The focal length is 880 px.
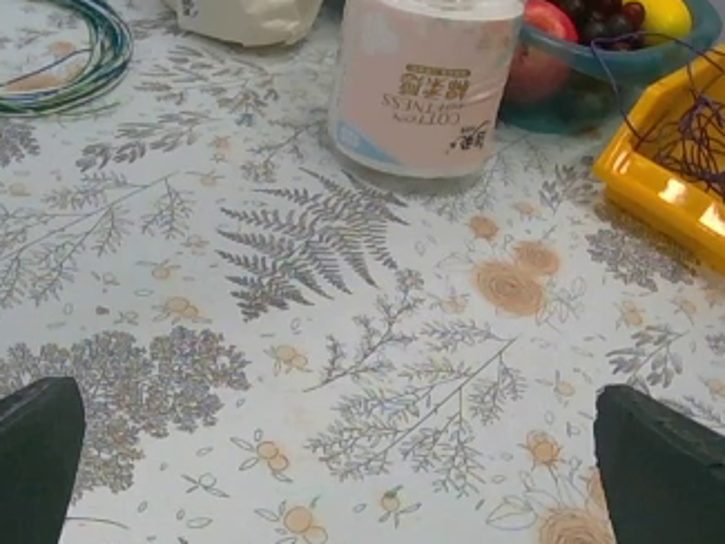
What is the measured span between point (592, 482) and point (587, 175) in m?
0.284

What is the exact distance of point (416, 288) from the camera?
1.625ft

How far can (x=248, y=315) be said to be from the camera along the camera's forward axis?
445 millimetres

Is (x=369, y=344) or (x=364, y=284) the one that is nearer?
(x=369, y=344)

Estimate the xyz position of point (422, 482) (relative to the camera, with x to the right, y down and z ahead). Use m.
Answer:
(0.027, 0.095, 0.394)

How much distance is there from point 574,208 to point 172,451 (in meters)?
0.345

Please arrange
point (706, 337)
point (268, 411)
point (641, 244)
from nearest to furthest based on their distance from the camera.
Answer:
point (268, 411)
point (706, 337)
point (641, 244)

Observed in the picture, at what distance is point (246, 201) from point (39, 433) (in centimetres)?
39.2

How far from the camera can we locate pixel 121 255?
1.491 ft

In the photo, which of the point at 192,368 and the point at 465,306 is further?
the point at 465,306

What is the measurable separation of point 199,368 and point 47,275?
0.092m

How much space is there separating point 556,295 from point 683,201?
118mm

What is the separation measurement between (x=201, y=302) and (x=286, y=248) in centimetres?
6.8

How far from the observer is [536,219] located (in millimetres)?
579

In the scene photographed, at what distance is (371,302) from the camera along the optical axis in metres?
0.477

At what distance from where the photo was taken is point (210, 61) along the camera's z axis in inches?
24.61

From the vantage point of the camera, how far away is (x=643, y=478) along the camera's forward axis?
0.412 ft

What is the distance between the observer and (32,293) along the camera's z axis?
16.45 inches

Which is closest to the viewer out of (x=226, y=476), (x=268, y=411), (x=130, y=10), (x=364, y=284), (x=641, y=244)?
(x=226, y=476)

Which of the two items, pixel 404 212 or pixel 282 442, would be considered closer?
pixel 282 442

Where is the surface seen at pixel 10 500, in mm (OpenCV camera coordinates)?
(-48, 31, 118)

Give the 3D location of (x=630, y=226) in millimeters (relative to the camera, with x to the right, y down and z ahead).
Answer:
(183, -31, 604)

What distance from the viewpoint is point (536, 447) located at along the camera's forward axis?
16.85 inches
